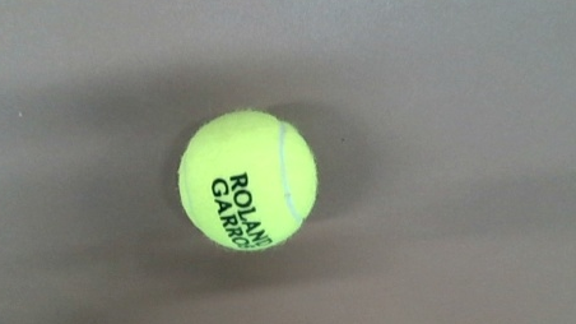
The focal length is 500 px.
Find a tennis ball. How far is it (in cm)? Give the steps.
Location: (247, 171)
Opposite edges: (247, 110), (247, 249)
Size in the image = 249 − 110 = 139 px
True size ≈ 6.8 cm
Distance from the camera = focal length × true size / size in the image = 500 × 6.8 / 139 = 24.5 cm
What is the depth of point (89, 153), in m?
0.28
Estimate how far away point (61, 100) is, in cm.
26.4
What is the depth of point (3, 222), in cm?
29.1
